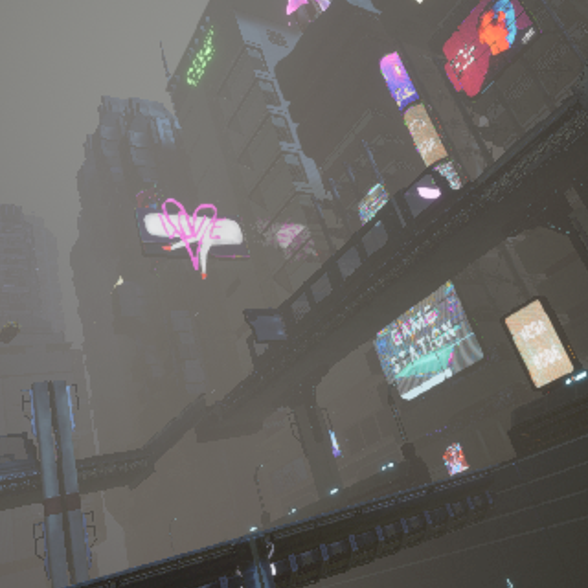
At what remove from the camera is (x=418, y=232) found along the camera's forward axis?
104ft

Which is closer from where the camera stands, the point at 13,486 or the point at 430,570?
the point at 430,570

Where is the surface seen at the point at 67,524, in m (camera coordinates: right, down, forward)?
(-14.46, 14.67, 38.98)

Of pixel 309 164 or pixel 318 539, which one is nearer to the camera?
pixel 318 539

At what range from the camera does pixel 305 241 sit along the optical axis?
214 feet

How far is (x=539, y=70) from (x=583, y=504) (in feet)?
82.4

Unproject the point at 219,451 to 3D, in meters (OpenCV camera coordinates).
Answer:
(-9.82, 20.92, 80.62)

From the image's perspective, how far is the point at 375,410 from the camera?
183ft

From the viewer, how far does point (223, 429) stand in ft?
174

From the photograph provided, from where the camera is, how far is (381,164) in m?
49.9

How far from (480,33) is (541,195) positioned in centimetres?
1546

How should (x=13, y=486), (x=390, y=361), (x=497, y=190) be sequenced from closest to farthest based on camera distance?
(x=497, y=190), (x=13, y=486), (x=390, y=361)

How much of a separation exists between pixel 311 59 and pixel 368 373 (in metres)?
31.2

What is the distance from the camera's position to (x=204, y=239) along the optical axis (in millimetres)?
72392

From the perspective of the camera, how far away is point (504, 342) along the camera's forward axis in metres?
41.6

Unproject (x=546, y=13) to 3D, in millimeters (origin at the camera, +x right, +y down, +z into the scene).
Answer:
(16699, -18538, 37366)

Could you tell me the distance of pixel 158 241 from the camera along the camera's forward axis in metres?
68.8

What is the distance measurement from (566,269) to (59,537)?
3585cm

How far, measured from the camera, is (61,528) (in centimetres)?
3884

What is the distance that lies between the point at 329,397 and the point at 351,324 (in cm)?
2516

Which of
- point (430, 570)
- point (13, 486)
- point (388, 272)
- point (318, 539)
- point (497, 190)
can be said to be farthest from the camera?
point (13, 486)

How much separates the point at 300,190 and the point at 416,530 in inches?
1905
